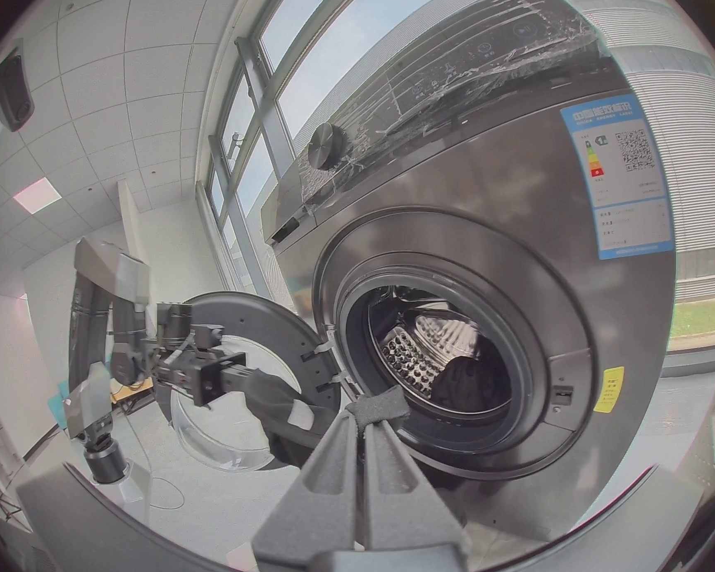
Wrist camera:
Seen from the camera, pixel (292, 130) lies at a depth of 130.5 cm.
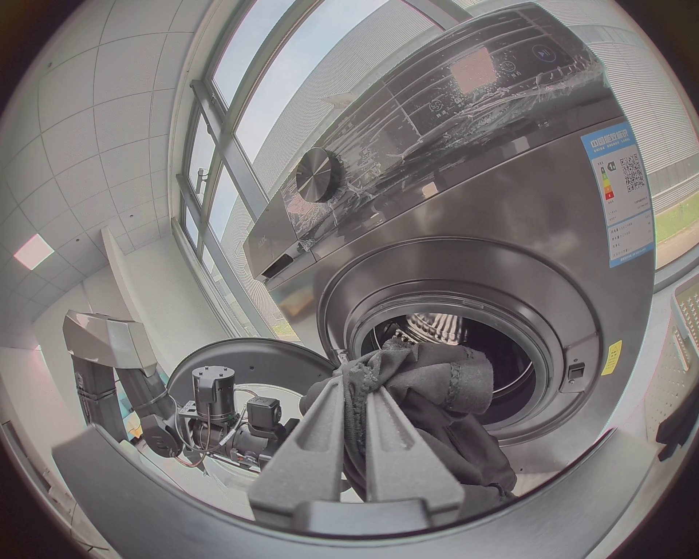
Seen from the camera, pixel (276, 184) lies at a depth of 117.8 cm.
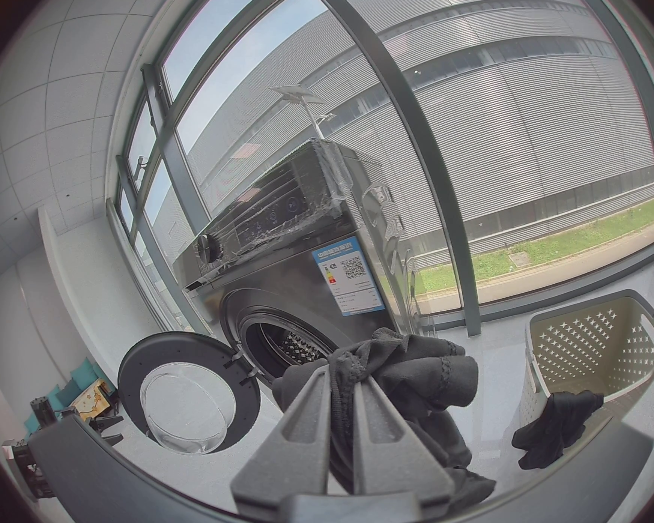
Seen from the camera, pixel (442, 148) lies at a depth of 61.1 cm.
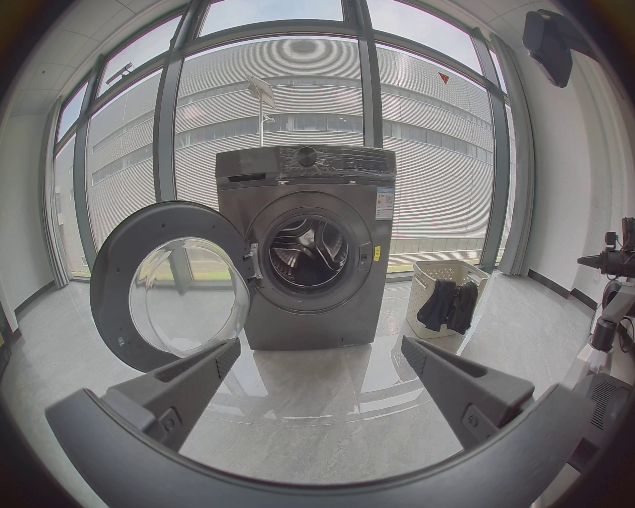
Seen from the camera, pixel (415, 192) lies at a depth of 117.0 cm.
